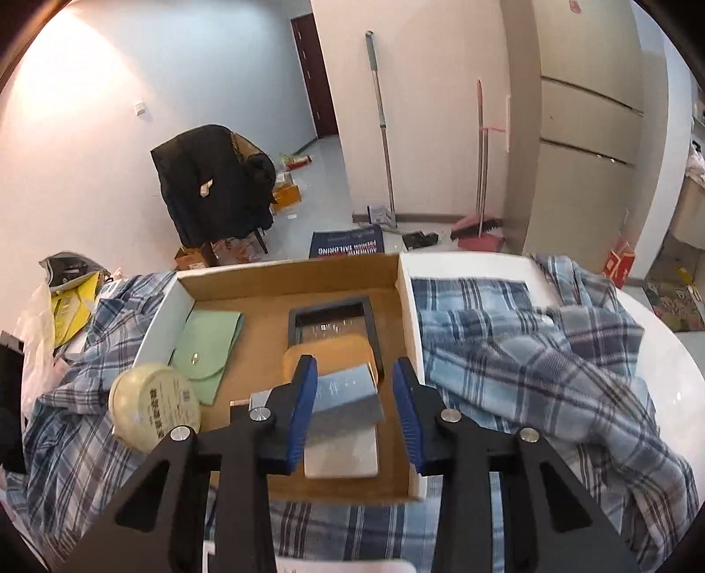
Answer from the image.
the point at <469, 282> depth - 245 mm
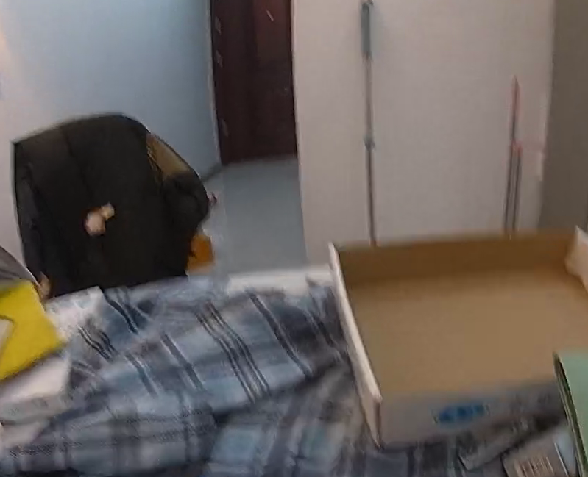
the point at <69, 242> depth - 1346 mm
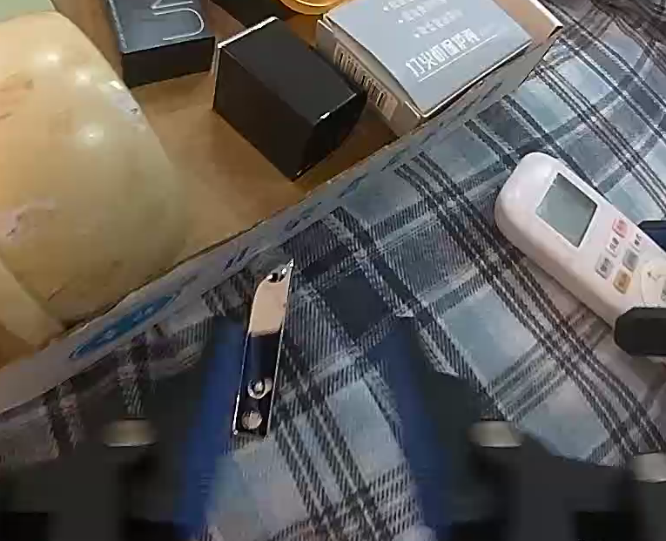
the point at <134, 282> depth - 106 mm
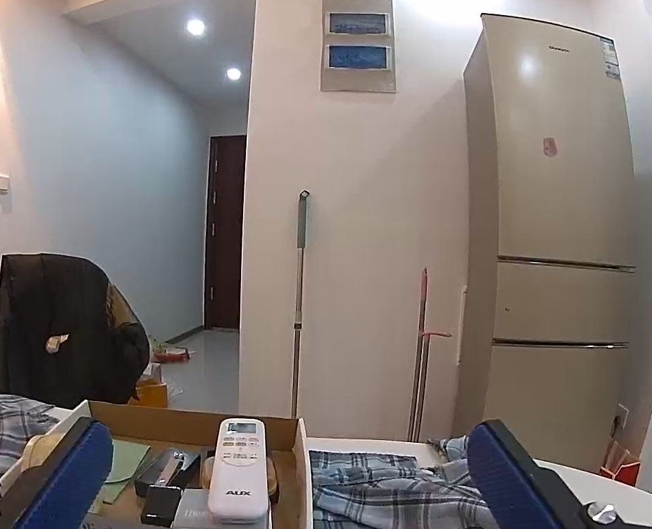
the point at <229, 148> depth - 4456 mm
